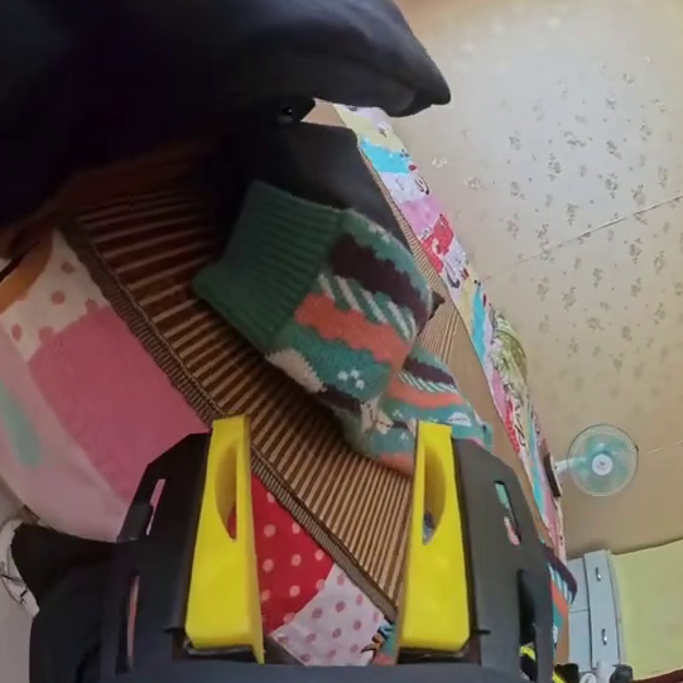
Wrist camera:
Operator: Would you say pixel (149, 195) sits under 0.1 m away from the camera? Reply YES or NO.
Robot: NO.
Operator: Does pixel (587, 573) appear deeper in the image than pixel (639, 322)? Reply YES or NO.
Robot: YES.
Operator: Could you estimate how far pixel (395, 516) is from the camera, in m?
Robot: 0.40 m.
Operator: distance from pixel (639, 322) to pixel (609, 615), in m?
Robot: 2.23 m.
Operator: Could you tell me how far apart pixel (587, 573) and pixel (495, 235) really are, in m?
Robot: 2.83 m.
